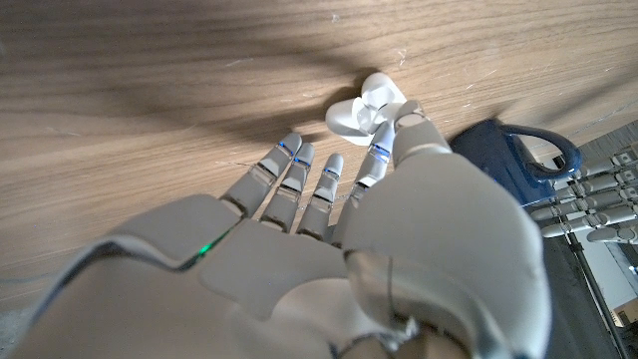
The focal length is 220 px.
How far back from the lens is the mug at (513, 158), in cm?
26.1 centimetres.
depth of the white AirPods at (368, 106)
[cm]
13.7 centimetres.
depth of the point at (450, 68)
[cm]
17.2 centimetres.
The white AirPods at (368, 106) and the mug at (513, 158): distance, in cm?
23.3 centimetres.
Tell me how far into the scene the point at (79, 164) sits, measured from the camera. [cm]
15.2 centimetres.
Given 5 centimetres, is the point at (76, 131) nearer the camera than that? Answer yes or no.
No.
